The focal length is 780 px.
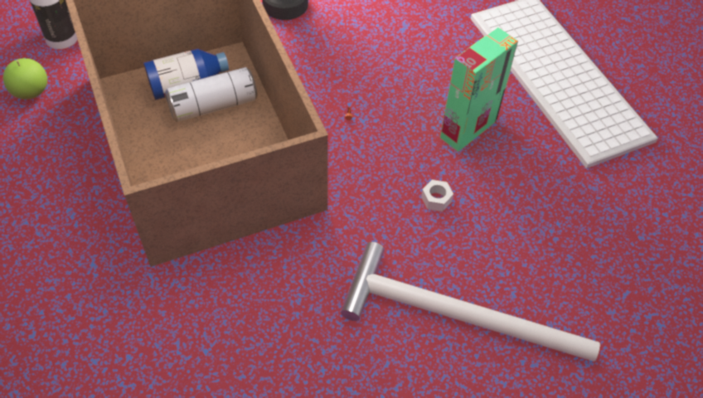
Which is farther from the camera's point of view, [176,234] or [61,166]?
[61,166]

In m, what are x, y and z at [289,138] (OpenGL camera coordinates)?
(-0.094, 0.092, -1.184)

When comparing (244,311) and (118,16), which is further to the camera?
(118,16)

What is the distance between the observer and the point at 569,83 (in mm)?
1266

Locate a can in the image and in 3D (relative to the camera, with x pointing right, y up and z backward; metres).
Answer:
(210, 94), at (-0.214, 0.158, -1.187)

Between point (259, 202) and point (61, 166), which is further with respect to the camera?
point (61, 166)

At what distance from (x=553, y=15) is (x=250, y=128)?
0.583 m

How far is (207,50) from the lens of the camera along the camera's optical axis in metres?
1.304

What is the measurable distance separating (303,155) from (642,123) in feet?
1.855

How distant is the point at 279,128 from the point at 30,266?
1.350 feet

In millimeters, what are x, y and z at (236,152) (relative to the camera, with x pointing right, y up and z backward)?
(-174, 71, -1184)

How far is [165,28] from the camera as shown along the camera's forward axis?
123.4cm

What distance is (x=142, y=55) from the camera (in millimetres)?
1258

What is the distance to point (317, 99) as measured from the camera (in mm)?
1253

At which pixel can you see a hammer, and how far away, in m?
(453, 308), 1.018 m

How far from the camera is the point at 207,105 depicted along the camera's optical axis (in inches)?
46.93

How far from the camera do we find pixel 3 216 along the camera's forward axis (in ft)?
3.638

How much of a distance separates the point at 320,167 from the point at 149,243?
0.246 metres

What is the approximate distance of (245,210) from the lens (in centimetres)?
105.1
